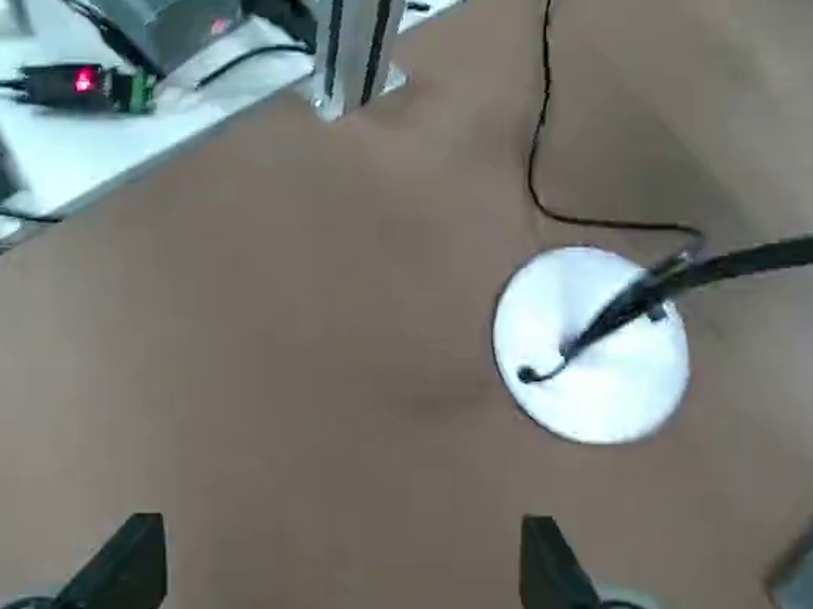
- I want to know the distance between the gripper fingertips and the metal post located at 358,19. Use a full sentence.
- The gap from the gripper tips to the metal post located at 358,19 is around 31.1 centimetres.
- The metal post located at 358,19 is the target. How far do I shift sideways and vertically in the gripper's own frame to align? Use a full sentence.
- To center the metal post located at 358,19 on the tool axis, the gripper moves 0.8 centimetres left and 20.6 centimetres up.
